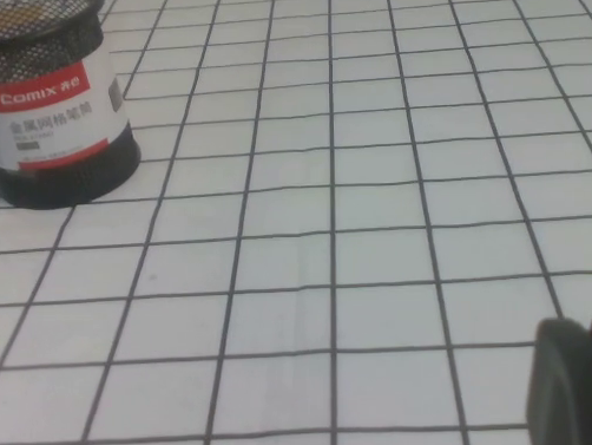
1. Find the real distance, not the image one, between pixel 364,392 and the table at 295,298. Report lengths in inches. Answer in JSON.
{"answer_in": 2.4}
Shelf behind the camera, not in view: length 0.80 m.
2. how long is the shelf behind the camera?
The shelf is 0.80 m long.
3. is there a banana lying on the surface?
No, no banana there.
4. From the camera's point of view, is pixel 275,421 or pixel 444,266 farther away? Answer in JSON.
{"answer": "pixel 444,266"}
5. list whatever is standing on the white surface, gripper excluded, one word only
Container
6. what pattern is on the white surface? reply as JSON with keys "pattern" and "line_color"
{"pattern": "grid", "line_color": "black"}
